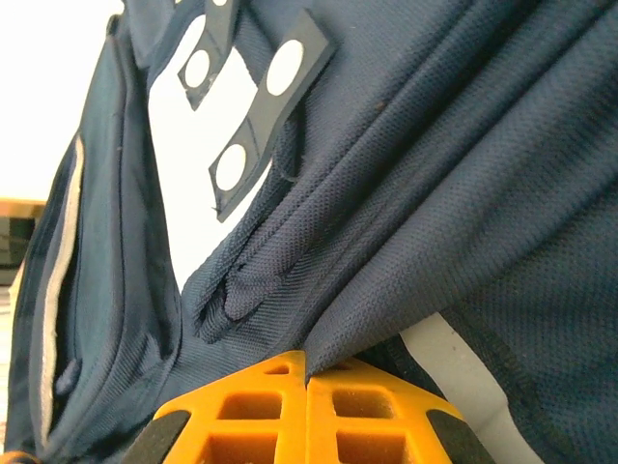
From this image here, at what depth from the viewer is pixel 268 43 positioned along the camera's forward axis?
4.63 inches

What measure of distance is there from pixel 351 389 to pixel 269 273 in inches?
1.26

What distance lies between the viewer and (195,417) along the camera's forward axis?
0.203 feet

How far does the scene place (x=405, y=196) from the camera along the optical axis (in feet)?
0.233

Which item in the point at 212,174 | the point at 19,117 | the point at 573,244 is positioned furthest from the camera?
the point at 19,117

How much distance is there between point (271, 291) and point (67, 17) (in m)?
0.471

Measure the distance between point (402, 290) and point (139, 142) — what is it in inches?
6.34

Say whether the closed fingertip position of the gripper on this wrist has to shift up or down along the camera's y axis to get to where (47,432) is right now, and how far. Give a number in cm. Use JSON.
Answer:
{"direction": "down", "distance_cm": 5.8}

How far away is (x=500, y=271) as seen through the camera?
0.213 feet

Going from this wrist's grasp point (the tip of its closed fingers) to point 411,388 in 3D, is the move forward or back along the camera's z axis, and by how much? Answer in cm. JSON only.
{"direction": "back", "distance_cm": 2.3}

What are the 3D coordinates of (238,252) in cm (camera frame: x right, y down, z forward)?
(-1.7, 0.6, 9.8)

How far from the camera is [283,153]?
0.093m

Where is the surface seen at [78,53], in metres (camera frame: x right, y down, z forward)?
(-0.271, -0.209, 0.447)

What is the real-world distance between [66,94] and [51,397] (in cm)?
44.6

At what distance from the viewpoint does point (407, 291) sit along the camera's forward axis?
0.069 m

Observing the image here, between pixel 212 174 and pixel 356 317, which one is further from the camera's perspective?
pixel 212 174

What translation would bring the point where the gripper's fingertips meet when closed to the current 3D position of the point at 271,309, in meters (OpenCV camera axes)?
(-0.009, -0.014, 0.002)

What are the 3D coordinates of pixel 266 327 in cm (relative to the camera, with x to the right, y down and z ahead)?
(-1.0, 2.5, 9.7)

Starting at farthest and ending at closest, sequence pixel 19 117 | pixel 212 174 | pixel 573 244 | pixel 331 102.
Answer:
pixel 19 117 → pixel 212 174 → pixel 331 102 → pixel 573 244

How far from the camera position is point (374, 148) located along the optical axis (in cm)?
7.2

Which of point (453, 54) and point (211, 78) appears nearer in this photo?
point (453, 54)

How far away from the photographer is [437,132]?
0.225 ft

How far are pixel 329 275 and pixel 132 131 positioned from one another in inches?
5.87

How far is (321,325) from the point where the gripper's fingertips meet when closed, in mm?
17

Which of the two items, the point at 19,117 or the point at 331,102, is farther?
the point at 19,117

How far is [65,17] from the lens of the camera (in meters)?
0.408

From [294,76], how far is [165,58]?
0.356 feet
